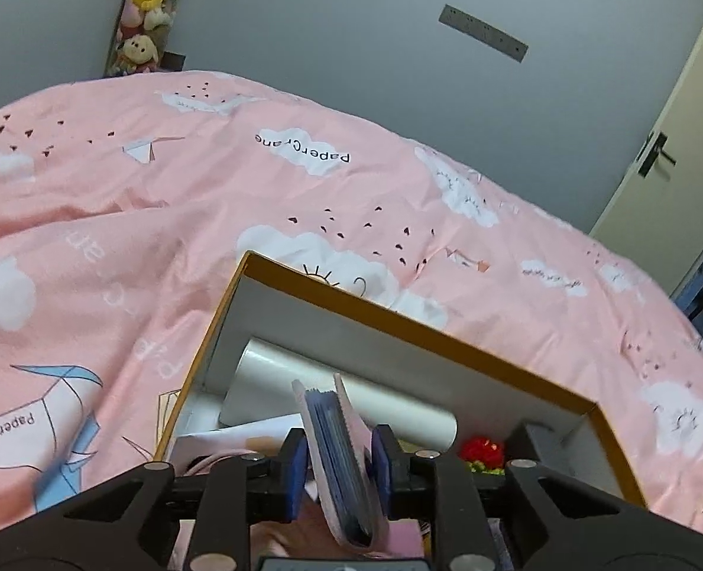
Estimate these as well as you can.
### How much distance separates the camera from the thin pink-covered booklet at (334, 457)?
Approx. 4.9 in

### Which one is more distant from the lens: pixel (525, 444) or pixel (68, 132)?
Pixel (68, 132)

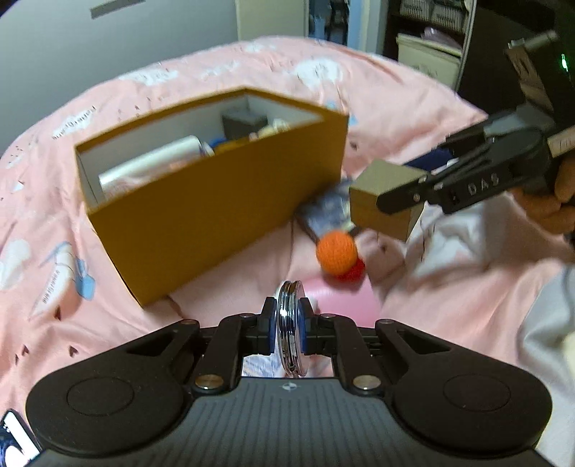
### How much distance separates the camera from the dark picture box at (323, 212)?
Approx. 12.3 in

### Which one is more distant from the lens: pixel (370, 138) or the gold box at (368, 206)?
Pixel (370, 138)

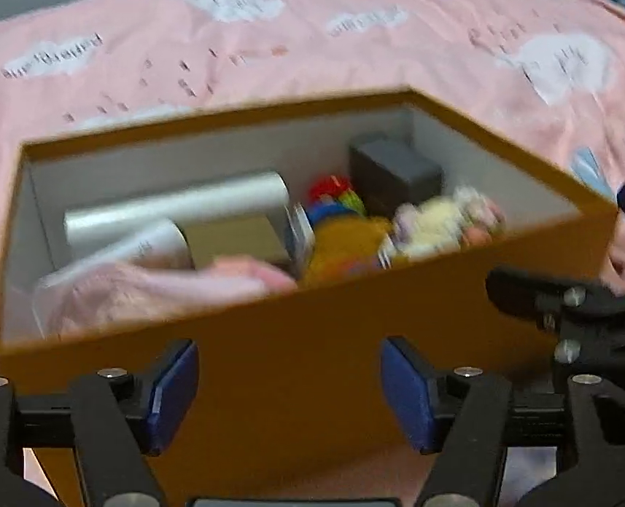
### How much distance separates the camera from the orange box at (290, 374)?
Approx. 8.3 in

### Which one is more distant from the lens: pixel (445, 99) or pixel (497, 229)?
Pixel (445, 99)

